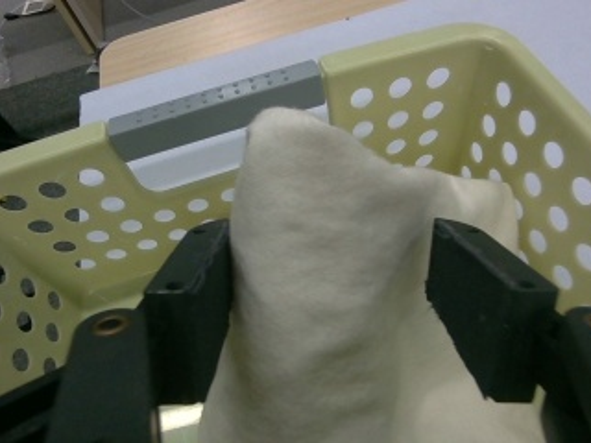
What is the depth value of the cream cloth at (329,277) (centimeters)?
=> ~9.0 cm
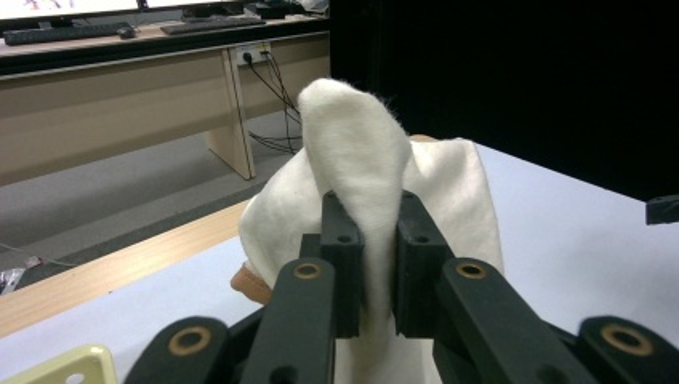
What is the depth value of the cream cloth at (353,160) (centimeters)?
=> ~9.3 cm
